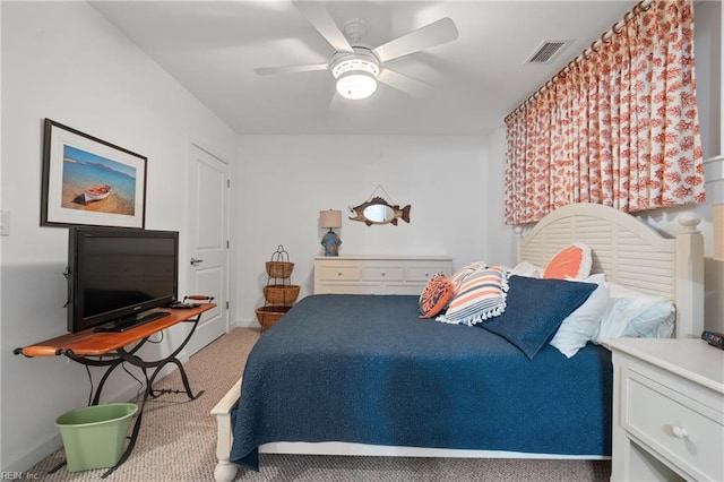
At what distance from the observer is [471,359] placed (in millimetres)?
1415

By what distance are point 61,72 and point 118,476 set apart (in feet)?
6.65

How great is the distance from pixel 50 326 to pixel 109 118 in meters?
1.26

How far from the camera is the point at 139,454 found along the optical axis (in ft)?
5.54

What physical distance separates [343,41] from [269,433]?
6.46 ft

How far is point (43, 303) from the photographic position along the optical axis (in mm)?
1660

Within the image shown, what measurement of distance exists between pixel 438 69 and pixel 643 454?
2.48 metres

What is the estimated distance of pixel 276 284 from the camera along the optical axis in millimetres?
4047

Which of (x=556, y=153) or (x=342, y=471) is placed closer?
(x=342, y=471)

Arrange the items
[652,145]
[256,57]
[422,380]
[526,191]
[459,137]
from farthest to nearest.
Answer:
1. [459,137]
2. [526,191]
3. [256,57]
4. [652,145]
5. [422,380]

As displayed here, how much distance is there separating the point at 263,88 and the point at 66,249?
187 cm

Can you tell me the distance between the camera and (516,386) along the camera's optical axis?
1396mm

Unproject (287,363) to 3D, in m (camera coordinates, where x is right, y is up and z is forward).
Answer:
(-0.31, -0.52, 1.41)

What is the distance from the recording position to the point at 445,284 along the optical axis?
82.9 inches

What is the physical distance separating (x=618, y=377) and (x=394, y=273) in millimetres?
2479

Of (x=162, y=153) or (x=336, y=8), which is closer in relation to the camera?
(x=336, y=8)

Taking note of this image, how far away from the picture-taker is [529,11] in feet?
6.13

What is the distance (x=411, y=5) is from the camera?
1.82 meters

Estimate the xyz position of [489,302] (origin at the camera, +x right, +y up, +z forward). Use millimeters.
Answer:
(678, -328, 1772)

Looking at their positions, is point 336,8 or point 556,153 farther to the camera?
point 556,153

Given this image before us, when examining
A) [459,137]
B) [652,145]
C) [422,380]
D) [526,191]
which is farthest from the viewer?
[459,137]

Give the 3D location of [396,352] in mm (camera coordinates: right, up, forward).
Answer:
(150, -484, 1444)

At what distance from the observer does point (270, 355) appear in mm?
1435
